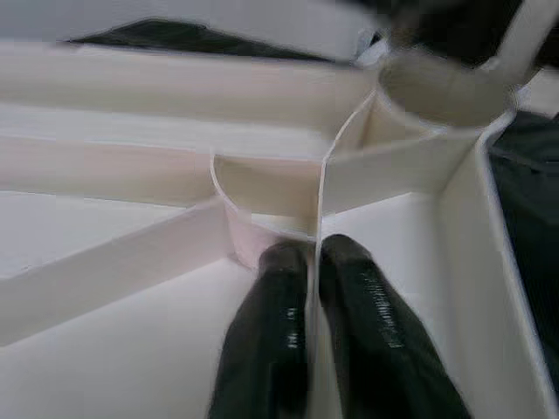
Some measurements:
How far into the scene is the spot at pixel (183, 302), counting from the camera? approximately 13 centimeters
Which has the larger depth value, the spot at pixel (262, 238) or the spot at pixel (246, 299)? the spot at pixel (262, 238)
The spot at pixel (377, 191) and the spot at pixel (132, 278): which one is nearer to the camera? the spot at pixel (132, 278)
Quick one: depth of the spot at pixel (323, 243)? approximately 9 centimeters
